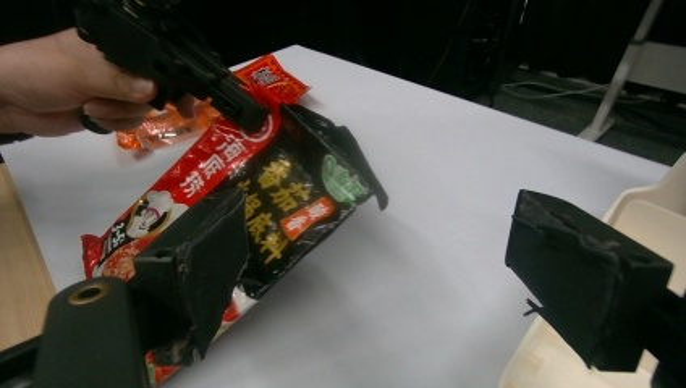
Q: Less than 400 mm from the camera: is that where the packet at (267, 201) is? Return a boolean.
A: true
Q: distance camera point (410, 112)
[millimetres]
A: 474 mm
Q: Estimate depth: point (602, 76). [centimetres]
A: 182.3 cm
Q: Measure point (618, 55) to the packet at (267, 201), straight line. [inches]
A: 86.0 in
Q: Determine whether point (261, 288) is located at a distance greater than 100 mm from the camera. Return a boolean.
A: true
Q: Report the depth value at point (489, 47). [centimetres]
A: 165.6 cm
